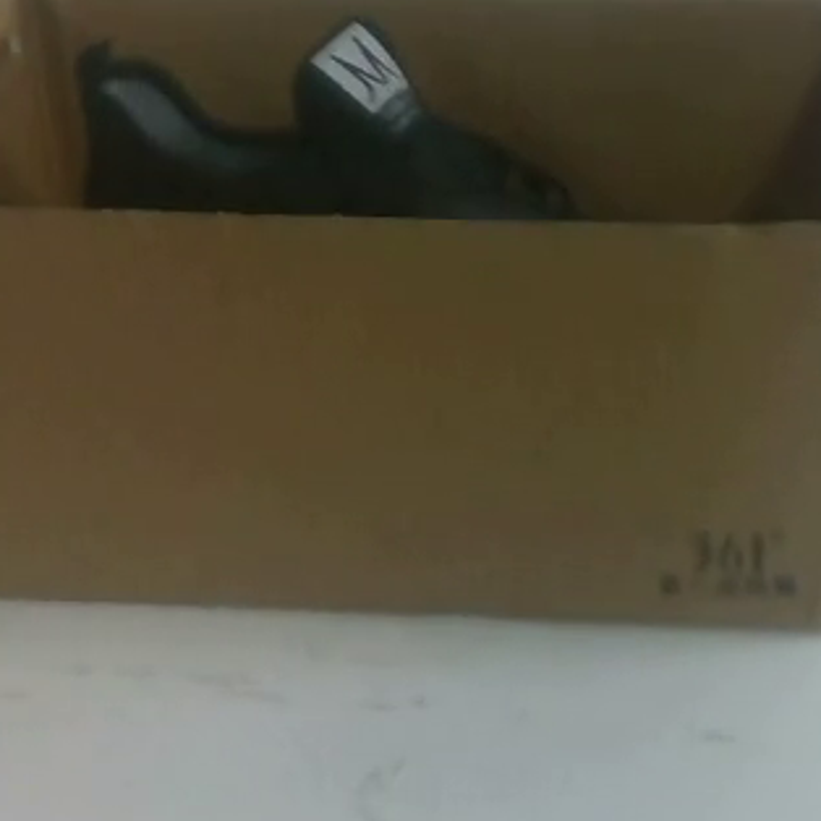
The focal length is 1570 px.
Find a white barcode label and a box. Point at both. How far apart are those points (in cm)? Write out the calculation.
White barcode label: pixel (354, 61), depth ≈ 52.8 cm
Box: pixel (610, 417), depth ≈ 40.9 cm
Offset across the image ≈ 14.9 cm
Depth offset = 52.8 - 40.9 = 11.9 cm
Straight-line distance = sqrt(offset across the image^2 + depth offset^2) = sqrt(14.9^2 + 11.9^2) = 19.1 cm
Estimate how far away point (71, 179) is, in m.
0.601
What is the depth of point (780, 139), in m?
0.584
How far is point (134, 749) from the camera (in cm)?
40.1
